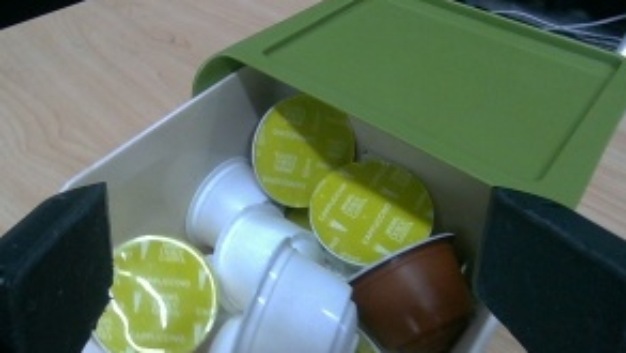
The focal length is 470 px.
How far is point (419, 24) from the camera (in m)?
0.229
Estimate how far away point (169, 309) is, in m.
0.189
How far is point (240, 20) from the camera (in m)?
0.498
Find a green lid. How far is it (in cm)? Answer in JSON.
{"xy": [436, 63], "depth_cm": 20.3}
